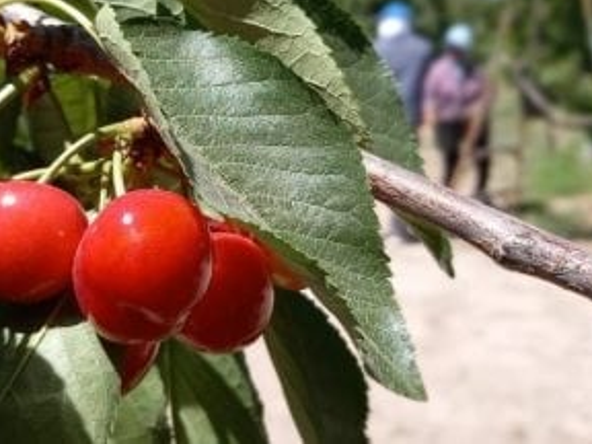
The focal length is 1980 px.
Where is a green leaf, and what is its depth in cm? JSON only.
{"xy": [272, 173], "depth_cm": 28.2}
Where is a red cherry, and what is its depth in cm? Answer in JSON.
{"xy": [142, 266], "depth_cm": 27.9}
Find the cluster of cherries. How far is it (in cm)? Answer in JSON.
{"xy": [103, 253], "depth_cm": 28.6}
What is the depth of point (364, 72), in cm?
35.5
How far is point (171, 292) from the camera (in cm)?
28.6
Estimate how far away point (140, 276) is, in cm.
27.9
